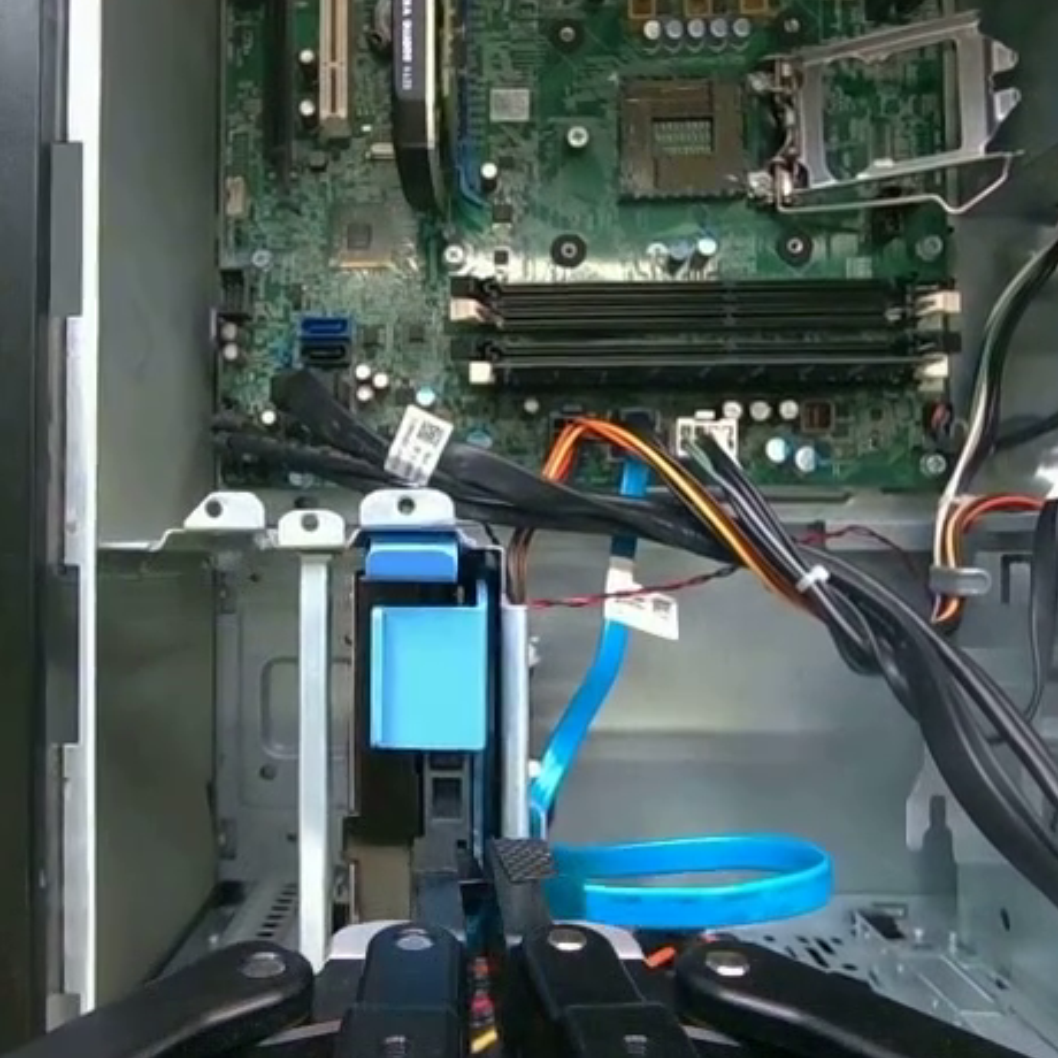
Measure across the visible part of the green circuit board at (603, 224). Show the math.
Actual span ≈ 24.1 cm
Edges: (224, 218), (946, 230)
Span in pixels = sqrt((946 - 224)^2 + (230 - 218)^2) = 722 px
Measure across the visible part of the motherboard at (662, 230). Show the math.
Actual span ≈ 24.2 cm
Edges: (224, 230), (948, 230)
Span in pixels = 948 - 224 = 724 px
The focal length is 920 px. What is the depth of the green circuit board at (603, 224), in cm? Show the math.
Depth = focal length * actual span / span in pixels = 920 * 24.1 / 722 = 30.7 cm
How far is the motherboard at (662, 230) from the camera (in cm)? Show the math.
Depth = focal length * actual span / span in pixels = 920 * 24.2 / 724 = 30.8 cm
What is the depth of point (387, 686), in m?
0.166
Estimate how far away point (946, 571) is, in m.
0.273
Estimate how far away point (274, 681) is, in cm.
32.6
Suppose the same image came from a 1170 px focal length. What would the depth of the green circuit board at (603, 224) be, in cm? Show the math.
Depth = focal length * actual span / span in pixels = 1170 * 24.1 / 722 = 39.1 cm
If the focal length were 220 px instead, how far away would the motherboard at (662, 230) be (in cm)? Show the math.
Depth = focal length * actual span / span in pixels = 220 * 24.2 / 724 = 7.4 cm
